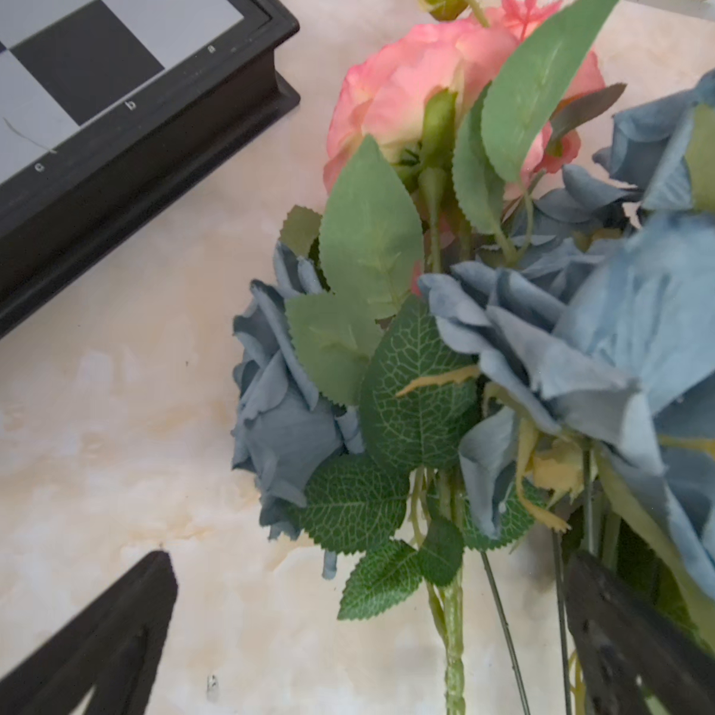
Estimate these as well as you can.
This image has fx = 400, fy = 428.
Q1. left or right for the chessboard near (8, 127)
A1. left

Q2. Question for the scene: gripper goes 6.3 cm ahead in its facing direction — is the chessboard near (8, 127) still beyond it? Write 1 for yes and 0 for no.
A2. 1

Q3. how much up/down does the arm need to go, in the gripper's frame, to face the chessboard near (8, 127) straight on
(Unit: centimetres)
A3. up: 8.9

